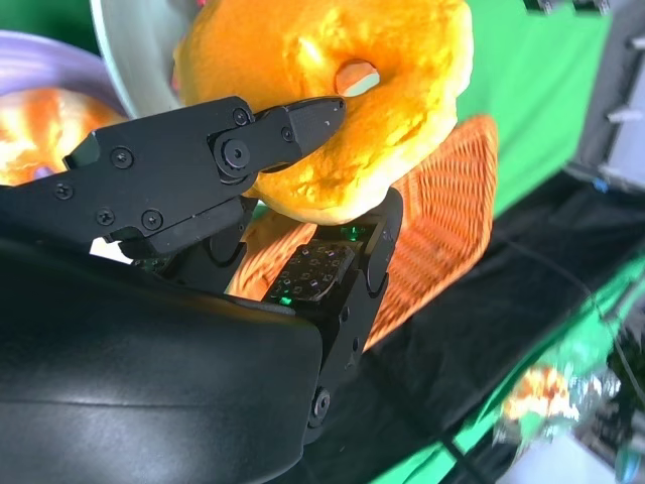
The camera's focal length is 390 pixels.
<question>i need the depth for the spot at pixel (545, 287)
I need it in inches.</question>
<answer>35.3 inches</answer>
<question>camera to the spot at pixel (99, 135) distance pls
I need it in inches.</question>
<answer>3.2 inches</answer>
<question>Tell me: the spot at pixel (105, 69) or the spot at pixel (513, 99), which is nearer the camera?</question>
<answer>the spot at pixel (105, 69)</answer>
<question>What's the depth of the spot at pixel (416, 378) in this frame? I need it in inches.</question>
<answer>32.8 inches</answer>
